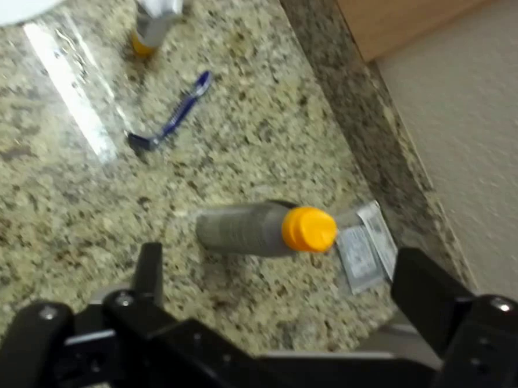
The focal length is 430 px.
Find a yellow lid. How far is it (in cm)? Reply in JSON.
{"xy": [310, 227], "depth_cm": 31.4}
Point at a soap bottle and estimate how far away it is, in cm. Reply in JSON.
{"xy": [268, 228], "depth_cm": 35.1}
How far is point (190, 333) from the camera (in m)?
0.094
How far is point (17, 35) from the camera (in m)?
0.425
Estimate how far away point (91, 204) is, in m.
0.448
